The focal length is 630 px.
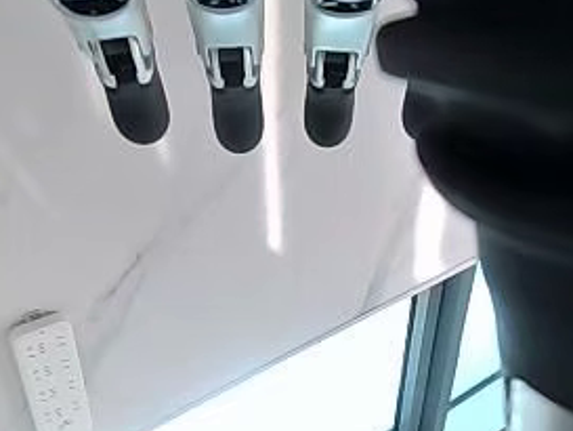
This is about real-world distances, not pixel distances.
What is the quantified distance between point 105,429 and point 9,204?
1.324 ft

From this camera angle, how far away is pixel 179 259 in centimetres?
85.6

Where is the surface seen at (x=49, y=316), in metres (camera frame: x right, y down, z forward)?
(-0.281, 0.120, 0.791)

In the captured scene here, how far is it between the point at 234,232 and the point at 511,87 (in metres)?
0.835

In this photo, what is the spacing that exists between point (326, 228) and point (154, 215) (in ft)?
0.963

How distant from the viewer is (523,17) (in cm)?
5.5

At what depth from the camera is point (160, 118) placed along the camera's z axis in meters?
0.189

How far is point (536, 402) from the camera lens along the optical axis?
67mm

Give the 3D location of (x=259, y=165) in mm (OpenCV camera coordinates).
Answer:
(-33, -68, 848)

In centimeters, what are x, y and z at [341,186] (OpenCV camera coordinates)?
(8.5, -4.5, 95.3)

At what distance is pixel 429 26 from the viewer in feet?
0.205

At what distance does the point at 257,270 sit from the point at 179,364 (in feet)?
0.595

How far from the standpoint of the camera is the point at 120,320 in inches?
33.62

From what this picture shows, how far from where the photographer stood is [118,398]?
92.6 centimetres

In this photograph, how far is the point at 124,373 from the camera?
90.7cm

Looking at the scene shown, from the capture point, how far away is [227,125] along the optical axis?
220 millimetres

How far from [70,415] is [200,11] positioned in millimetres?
859
